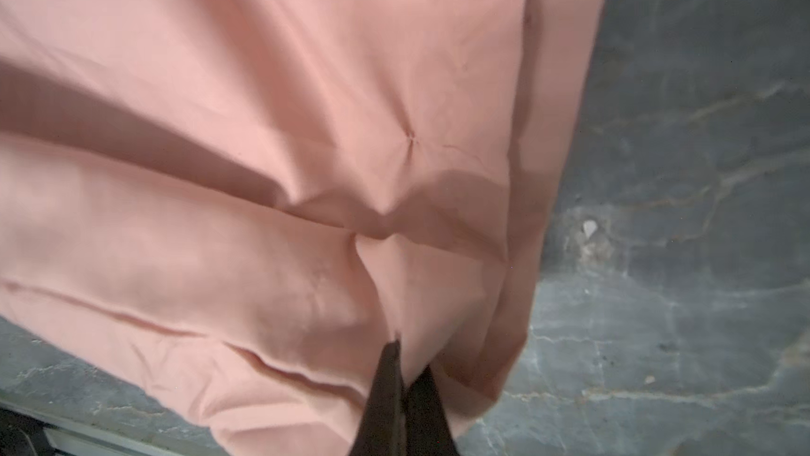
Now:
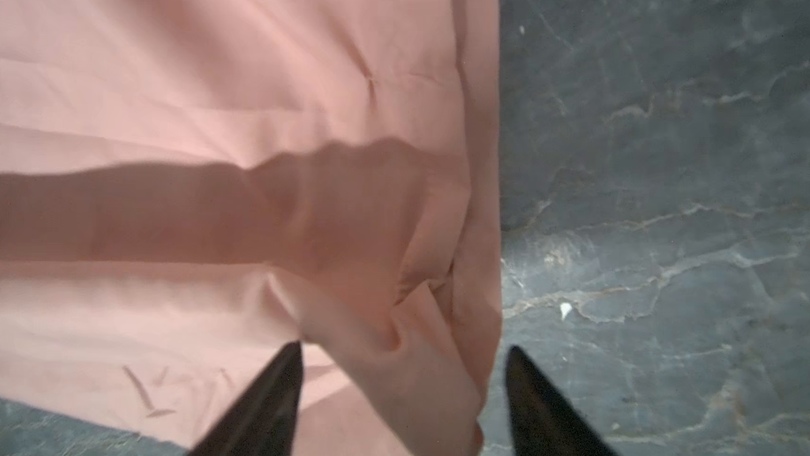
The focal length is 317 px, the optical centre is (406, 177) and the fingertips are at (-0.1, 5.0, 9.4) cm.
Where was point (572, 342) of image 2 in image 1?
[596, 271]
